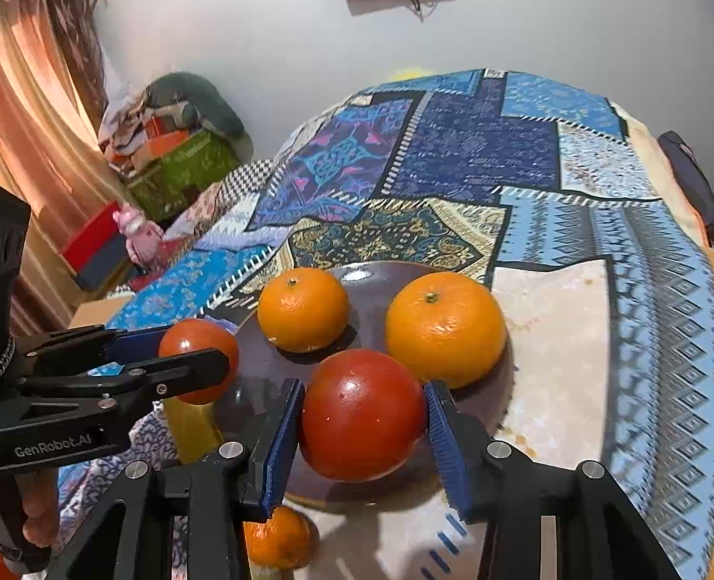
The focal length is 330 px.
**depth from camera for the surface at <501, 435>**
14.6 cm.

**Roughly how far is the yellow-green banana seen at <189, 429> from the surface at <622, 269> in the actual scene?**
29.9 cm.

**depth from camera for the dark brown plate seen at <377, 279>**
25.9 cm.

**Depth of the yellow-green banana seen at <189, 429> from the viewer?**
17.0 cm.

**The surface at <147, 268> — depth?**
87.4 cm.

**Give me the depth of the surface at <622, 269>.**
16.3 cm.

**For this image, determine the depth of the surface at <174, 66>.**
122.5 cm.

